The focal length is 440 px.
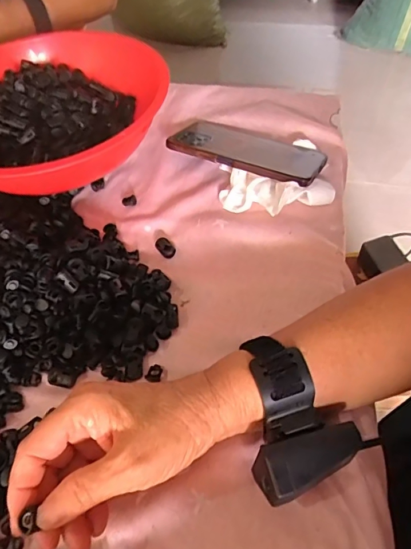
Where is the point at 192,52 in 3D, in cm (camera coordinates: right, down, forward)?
(-5.5, -90.0, 177.0)

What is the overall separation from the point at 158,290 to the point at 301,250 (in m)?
0.14

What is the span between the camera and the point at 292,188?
43.2 cm

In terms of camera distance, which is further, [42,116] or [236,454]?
[42,116]

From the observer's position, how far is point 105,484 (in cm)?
23.7

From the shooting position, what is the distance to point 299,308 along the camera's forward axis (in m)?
0.38

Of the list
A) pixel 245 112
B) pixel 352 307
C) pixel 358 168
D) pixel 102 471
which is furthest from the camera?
pixel 358 168

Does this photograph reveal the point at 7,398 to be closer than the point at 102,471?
No

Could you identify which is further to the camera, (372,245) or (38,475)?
(372,245)

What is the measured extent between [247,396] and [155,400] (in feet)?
0.19

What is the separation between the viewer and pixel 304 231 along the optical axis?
1.369 feet

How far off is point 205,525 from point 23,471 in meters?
0.12

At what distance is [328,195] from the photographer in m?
0.44

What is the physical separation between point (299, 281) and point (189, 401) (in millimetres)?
172

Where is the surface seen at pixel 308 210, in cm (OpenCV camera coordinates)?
(10.4, -6.4, 43.9)

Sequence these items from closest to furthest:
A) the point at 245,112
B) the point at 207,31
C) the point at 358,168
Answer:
1. the point at 245,112
2. the point at 358,168
3. the point at 207,31

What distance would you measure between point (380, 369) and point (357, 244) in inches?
37.96

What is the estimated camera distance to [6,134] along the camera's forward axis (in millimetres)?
434

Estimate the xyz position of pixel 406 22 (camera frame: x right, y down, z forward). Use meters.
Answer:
(0.666, -0.837, 1.448)

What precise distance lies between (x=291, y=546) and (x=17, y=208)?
0.36m

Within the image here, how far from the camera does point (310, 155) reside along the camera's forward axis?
47.1cm

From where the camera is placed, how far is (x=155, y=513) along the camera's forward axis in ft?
0.95

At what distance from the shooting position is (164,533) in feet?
0.94
